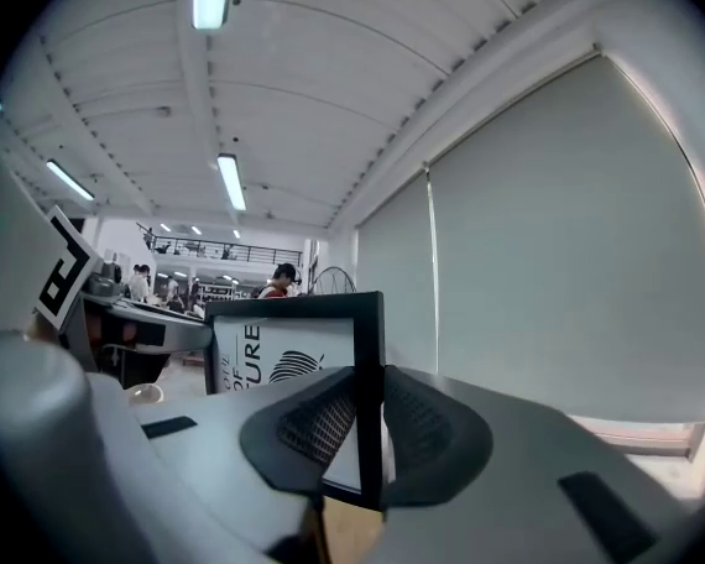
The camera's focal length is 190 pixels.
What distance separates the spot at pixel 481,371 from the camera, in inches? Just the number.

43.2

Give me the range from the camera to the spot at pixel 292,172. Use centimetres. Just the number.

253.2

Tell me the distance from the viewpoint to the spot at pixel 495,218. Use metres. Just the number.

1.081

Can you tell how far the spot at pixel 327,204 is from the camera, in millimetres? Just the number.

3471

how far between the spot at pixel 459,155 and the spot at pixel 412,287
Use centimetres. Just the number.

140.9

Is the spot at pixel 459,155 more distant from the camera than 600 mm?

yes

